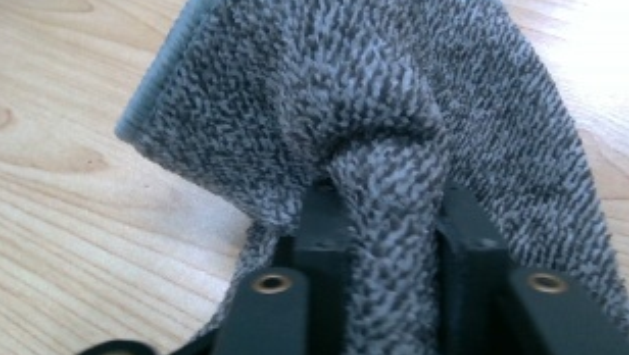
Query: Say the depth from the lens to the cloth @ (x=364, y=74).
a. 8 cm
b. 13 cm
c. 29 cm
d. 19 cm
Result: a. 8 cm
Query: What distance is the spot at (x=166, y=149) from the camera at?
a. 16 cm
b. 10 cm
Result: b. 10 cm
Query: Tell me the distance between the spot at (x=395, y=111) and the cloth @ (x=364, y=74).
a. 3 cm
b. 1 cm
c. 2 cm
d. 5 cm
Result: b. 1 cm
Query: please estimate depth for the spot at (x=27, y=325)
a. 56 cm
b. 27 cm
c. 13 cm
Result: c. 13 cm
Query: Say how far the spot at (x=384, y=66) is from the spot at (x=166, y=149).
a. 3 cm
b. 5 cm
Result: b. 5 cm
